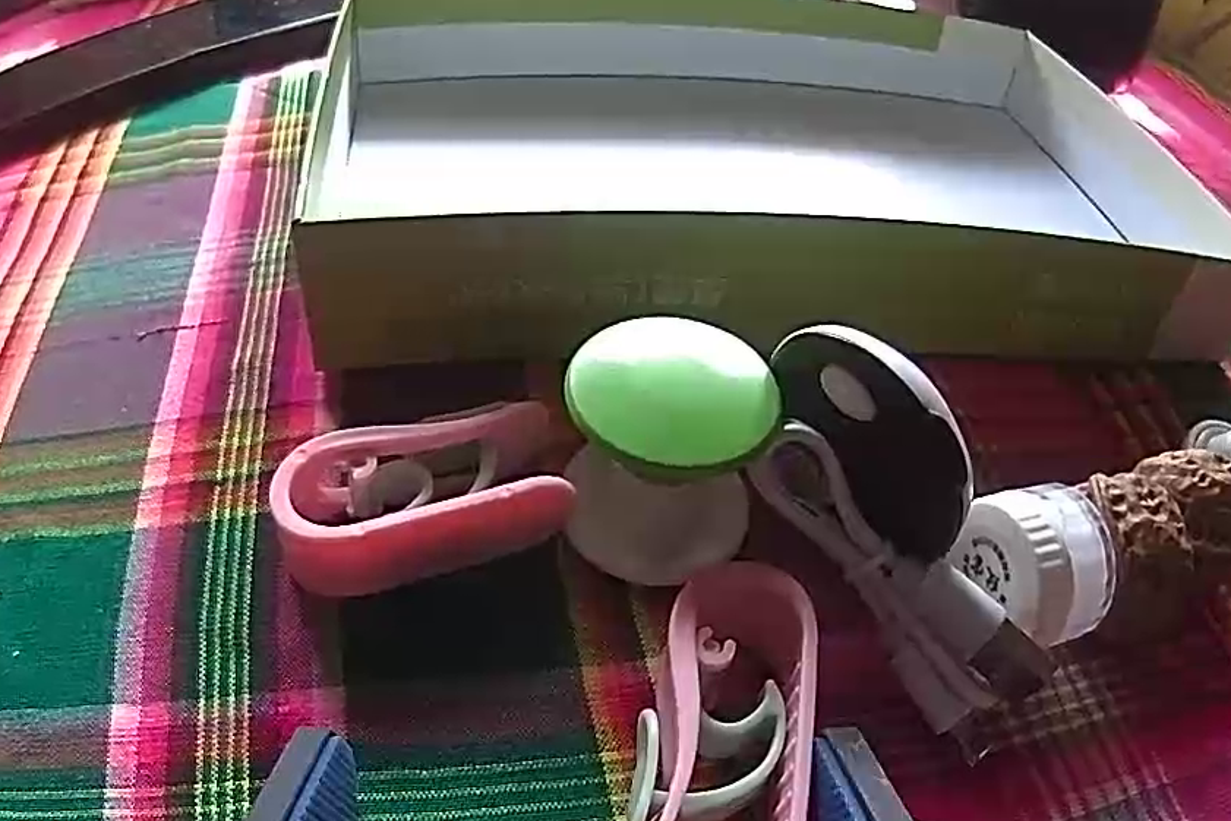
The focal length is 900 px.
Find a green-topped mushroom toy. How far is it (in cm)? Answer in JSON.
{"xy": [672, 438], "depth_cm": 12.9}
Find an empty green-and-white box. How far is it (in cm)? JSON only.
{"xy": [723, 167], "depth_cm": 23.9}
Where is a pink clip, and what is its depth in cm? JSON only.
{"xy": [731, 738], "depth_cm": 11.8}
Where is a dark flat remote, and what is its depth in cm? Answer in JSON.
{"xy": [152, 57], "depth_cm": 26.6}
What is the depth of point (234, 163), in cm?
23.5
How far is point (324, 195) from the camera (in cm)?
18.1
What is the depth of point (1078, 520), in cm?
13.1
